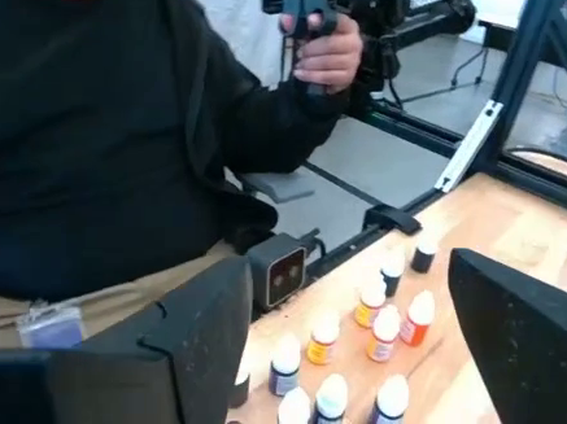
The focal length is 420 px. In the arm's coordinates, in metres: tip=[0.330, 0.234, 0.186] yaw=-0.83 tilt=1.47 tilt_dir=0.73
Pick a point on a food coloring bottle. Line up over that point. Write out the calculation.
Food coloring bottle: pixel (421, 309)
Going straight down, the gripper lands: below the picture
Gap right in the picture ~ 0.090 m
Gap up in the picture ~ 0.155 m
Picture right, in the arm's axes = (cos(yaw), sin(yaw)) = (cos(-0.83), sin(-0.83)) = (0.675, -0.738)
Picture up, in the arm's axes = (-sin(yaw), cos(yaw)) = (0.738, 0.675)
Move = gap right * picture right + gap up * picture up = 0.090 * (0.675, -0.738) + 0.155 * (0.738, 0.675) = (0.175, 0.038) m
Goal = tip + move = (0.330, 0.234) + (0.175, 0.038) = (0.505, 0.272) m
Length of the move = sqrt(0.175**2 + 0.038**2) = 0.179 m
Lined up to begin with (within 0.02 m)? 0.179 >= 0.02, so no
